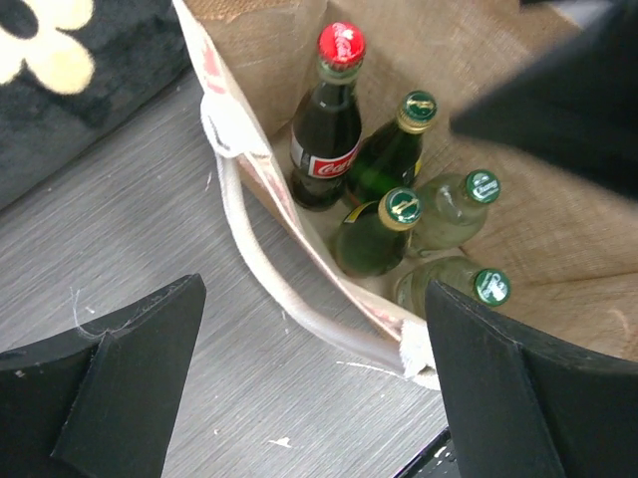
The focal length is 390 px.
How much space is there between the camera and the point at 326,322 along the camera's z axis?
0.906ft

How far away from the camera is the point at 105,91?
13.15 inches

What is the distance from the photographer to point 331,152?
299mm

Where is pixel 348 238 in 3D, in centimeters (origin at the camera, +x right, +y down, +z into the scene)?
(2.6, -0.2, 35.1)

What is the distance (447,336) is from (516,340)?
0.123ft

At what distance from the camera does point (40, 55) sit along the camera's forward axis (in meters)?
0.278

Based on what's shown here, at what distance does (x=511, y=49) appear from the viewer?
0.846 ft

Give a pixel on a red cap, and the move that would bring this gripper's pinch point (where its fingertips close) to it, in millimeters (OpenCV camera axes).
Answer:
(341, 45), offset (14, -124, 62)

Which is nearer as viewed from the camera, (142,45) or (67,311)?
(142,45)

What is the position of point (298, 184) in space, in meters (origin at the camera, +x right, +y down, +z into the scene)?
(-0.020, -0.055, 0.383)

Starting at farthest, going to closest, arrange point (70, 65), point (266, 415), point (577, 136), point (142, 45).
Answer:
point (266, 415) > point (142, 45) > point (70, 65) > point (577, 136)

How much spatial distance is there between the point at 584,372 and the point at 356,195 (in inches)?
13.61

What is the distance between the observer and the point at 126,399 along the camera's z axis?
0.090m

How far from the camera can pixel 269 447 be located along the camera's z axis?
0.396 m

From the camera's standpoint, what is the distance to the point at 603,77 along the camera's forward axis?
0.113 metres

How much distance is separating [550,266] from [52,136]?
1.455ft

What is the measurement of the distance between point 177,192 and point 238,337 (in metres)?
0.175

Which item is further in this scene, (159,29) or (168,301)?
(159,29)
